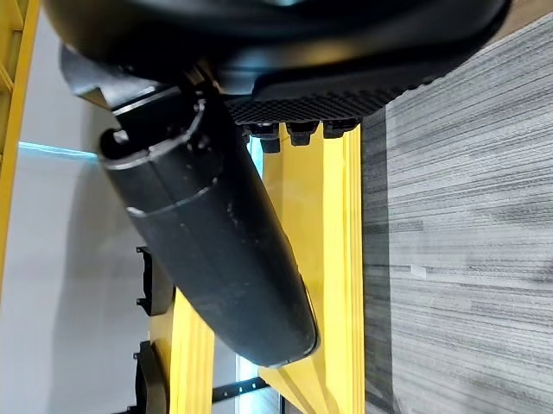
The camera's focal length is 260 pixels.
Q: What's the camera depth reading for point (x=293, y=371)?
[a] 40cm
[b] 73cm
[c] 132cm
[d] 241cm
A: b
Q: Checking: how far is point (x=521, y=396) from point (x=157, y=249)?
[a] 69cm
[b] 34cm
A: a
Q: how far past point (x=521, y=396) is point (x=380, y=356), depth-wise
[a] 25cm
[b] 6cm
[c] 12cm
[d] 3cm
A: a
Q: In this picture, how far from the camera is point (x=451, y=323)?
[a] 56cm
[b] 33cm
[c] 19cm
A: a
